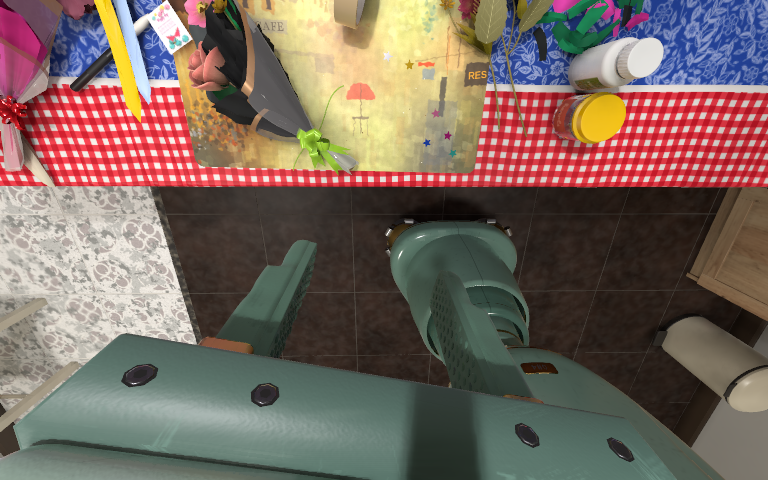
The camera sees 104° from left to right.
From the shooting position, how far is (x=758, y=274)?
1157 mm

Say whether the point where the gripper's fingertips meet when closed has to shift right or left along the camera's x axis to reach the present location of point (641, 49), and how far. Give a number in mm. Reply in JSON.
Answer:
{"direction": "right", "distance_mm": 277}

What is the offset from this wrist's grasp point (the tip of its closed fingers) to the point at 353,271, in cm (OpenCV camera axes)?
(-13.7, 12.9, 124.2)

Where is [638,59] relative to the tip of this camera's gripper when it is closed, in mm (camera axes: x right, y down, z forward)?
(277, -210, 171)

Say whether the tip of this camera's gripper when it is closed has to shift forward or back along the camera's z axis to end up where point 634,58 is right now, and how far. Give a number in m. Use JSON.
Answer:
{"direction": "forward", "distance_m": 0.171}

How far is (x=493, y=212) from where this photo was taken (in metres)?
1.295

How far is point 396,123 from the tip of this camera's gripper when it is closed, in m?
0.340

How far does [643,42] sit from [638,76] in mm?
32

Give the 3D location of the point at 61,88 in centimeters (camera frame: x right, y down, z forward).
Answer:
(-43.9, -20.6, 41.0)

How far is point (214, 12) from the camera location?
33.0cm

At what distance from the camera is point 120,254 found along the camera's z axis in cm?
133.3

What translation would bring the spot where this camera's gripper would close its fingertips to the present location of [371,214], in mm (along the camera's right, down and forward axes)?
(-49, -126, 1136)

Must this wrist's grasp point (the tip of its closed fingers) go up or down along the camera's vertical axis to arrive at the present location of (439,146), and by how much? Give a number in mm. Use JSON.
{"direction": "up", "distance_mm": 156}

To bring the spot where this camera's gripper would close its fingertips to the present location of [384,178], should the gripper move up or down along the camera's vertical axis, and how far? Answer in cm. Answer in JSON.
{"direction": "up", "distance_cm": 11.2}

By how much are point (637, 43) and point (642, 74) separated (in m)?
0.032

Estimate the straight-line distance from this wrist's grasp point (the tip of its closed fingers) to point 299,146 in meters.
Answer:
0.353

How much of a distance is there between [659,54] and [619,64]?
0.035m

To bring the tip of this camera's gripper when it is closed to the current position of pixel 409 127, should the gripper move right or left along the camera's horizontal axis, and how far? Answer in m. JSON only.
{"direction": "right", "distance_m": 0.041}

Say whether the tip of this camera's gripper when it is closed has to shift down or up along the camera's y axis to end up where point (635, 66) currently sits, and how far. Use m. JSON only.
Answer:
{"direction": "up", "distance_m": 0.204}

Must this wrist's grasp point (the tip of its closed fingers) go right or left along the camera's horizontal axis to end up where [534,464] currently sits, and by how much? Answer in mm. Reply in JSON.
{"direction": "right", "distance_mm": 31}
